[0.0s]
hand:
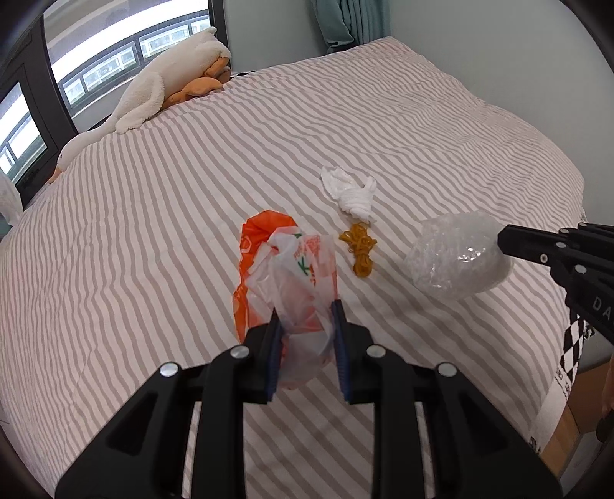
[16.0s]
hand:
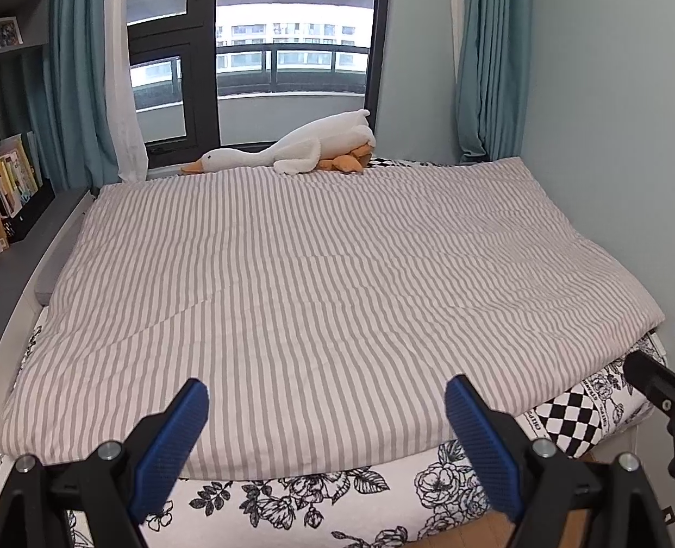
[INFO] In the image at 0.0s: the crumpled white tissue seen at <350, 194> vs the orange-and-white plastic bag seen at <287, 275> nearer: the orange-and-white plastic bag
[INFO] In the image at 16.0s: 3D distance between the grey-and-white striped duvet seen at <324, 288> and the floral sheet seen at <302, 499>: 48.3 centimetres
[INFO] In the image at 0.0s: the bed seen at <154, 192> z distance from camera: 35.4 centimetres
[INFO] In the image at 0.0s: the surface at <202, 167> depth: 37.9 centimetres
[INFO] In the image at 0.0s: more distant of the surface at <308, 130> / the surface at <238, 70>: the surface at <238, 70>
